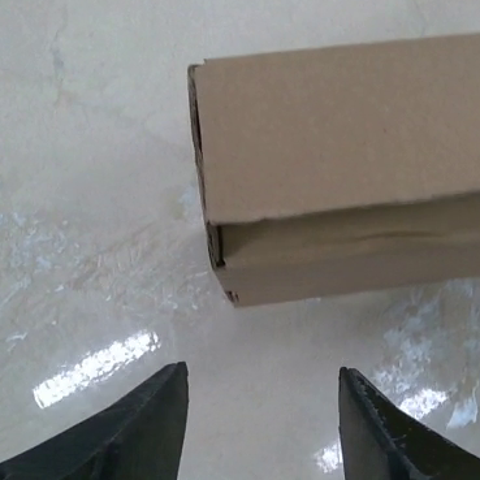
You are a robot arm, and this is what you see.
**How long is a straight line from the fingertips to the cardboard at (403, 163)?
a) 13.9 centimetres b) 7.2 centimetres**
b

